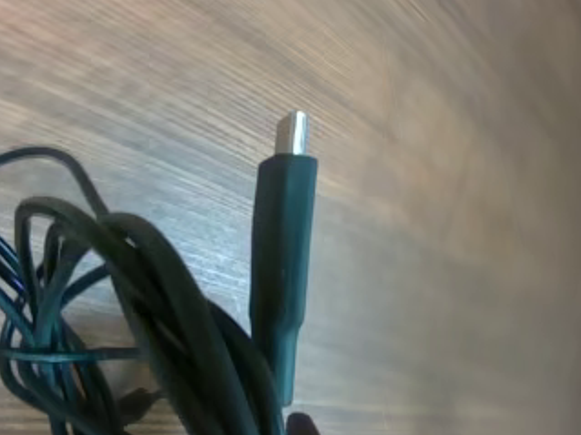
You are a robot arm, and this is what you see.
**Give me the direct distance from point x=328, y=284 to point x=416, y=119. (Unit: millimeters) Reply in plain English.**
They're about 127 mm apart.

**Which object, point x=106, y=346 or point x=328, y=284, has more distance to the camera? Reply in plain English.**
Point x=328, y=284, it's more distant.

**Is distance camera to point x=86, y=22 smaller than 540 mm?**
yes

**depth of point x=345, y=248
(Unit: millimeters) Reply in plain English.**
Approximately 355 mm.

